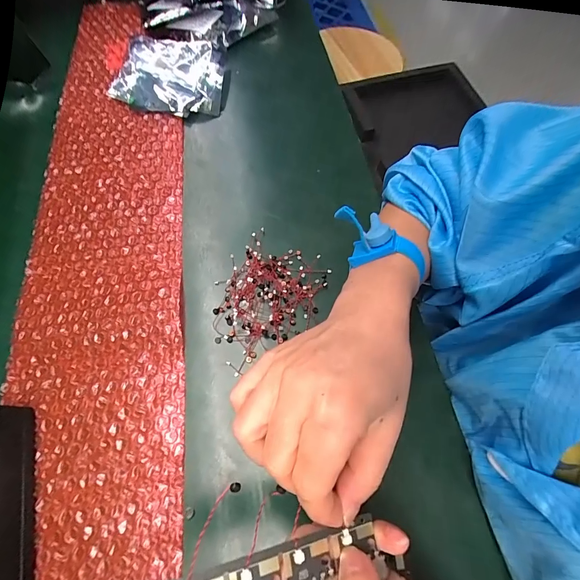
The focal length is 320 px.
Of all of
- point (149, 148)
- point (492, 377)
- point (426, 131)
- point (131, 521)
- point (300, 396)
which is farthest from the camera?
point (426, 131)

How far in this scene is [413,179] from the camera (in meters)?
0.237

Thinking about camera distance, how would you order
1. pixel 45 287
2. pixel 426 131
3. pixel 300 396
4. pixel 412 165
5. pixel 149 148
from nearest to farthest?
pixel 300 396
pixel 412 165
pixel 45 287
pixel 149 148
pixel 426 131

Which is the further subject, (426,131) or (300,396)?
(426,131)

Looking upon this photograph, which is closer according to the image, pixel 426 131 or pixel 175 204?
pixel 175 204

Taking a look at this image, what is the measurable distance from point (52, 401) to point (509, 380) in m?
0.315

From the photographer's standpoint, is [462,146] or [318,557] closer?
[318,557]

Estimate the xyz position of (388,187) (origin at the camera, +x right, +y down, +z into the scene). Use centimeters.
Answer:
(7.8, -8.0, 25.1)

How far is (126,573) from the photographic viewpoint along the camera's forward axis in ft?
0.672

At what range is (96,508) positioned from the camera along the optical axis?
218 millimetres

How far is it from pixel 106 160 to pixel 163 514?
33.1cm

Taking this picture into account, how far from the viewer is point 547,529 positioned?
154mm

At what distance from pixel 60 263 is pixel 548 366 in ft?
1.202

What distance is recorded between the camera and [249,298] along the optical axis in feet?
0.903

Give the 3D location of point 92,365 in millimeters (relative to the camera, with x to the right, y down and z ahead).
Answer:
(-158, 60, 256)

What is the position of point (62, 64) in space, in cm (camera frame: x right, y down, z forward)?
(-27.7, -27.4, 38.7)

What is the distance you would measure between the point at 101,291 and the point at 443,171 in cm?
29.0

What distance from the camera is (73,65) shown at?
0.393 meters

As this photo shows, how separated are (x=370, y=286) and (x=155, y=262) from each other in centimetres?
20.3

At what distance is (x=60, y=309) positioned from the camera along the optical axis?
0.269 metres

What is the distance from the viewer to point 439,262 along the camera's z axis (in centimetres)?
21.7

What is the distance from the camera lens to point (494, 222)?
18.1 cm

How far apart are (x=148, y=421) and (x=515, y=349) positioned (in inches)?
9.88
